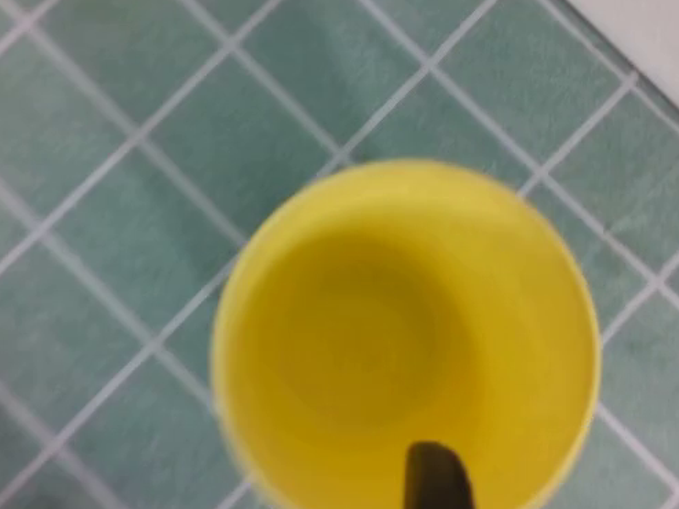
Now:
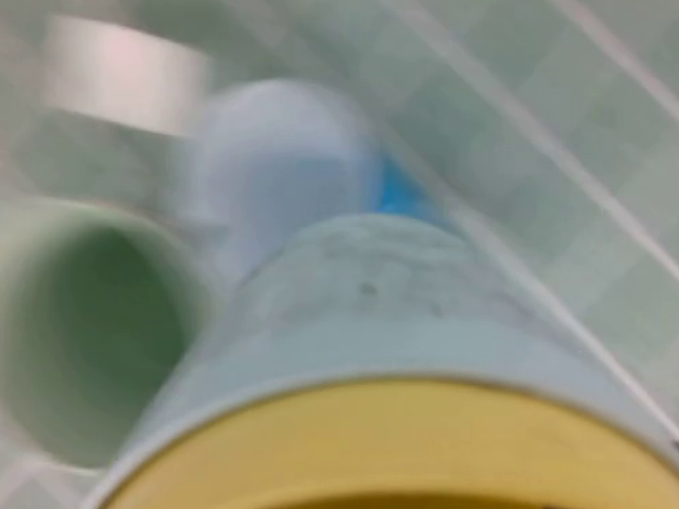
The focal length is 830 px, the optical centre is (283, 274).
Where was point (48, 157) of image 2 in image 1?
out of view
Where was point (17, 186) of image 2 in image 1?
out of view
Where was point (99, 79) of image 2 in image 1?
out of view
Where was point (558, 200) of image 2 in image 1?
[157, 406]
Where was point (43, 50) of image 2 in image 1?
out of view
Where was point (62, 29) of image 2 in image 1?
out of view
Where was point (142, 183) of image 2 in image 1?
out of view
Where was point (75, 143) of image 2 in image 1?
out of view
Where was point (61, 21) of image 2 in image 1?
out of view
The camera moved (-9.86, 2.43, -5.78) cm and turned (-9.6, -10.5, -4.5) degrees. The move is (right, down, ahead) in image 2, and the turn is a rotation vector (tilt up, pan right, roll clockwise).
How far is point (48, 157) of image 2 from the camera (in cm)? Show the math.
In image 1: out of view, so can't triangulate
Estimated depth ≈ 34.8 cm
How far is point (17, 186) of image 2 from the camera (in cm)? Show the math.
In image 1: out of view, so can't triangulate
Estimated depth ≈ 35.1 cm
